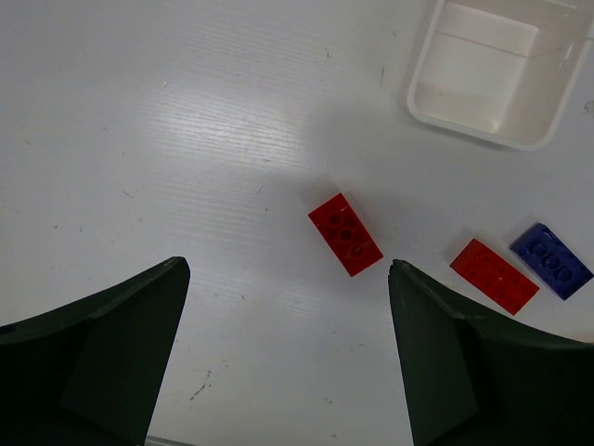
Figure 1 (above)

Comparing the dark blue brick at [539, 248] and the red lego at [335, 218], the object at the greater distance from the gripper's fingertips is the dark blue brick.
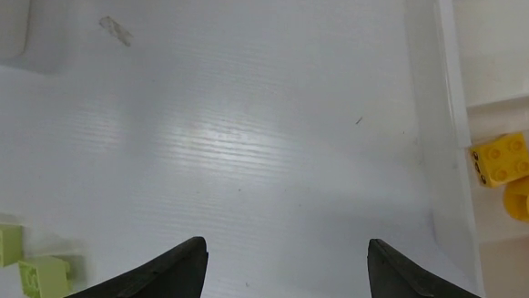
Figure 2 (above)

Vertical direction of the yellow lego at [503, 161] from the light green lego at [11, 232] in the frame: up
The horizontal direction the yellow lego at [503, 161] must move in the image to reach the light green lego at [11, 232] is left.
